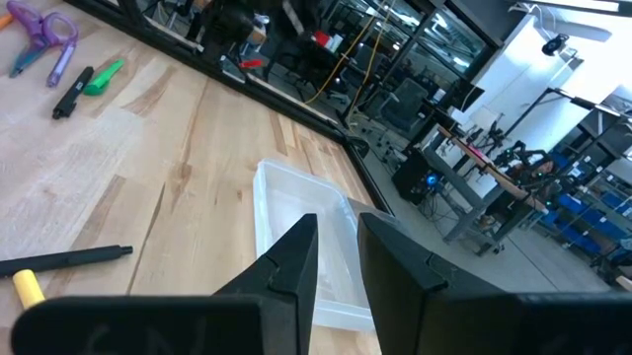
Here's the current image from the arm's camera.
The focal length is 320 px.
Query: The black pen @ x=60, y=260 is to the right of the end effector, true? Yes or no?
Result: No
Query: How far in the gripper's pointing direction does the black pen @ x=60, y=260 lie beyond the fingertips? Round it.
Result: Around 8 cm
